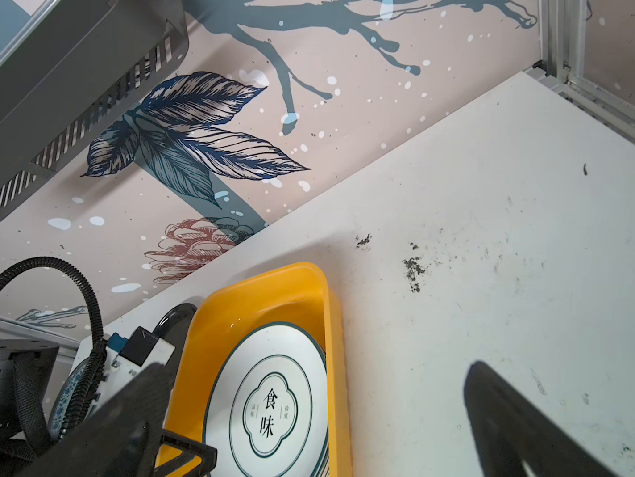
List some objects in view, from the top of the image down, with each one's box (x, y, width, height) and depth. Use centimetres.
yellow plastic bin: [165, 263, 187, 214], 46.2 cm
white round plate: [203, 323, 125, 154], 35.7 cm

